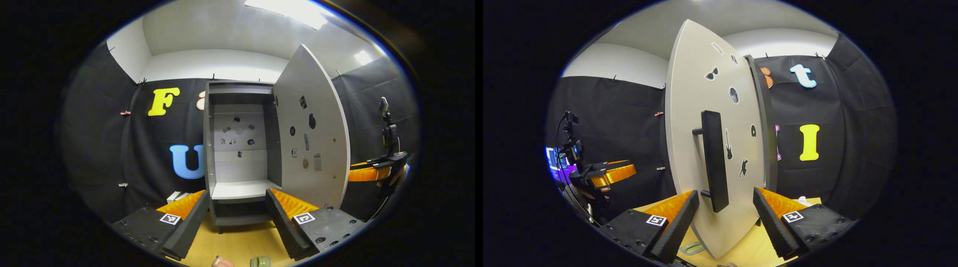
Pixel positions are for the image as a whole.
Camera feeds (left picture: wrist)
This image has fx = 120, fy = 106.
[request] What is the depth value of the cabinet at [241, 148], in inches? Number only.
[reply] 31.4
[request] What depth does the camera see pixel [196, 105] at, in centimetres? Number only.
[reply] 98.5
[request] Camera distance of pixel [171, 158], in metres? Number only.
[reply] 0.830
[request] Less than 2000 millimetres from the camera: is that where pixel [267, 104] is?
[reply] Yes
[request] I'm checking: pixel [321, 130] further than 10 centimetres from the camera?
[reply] Yes
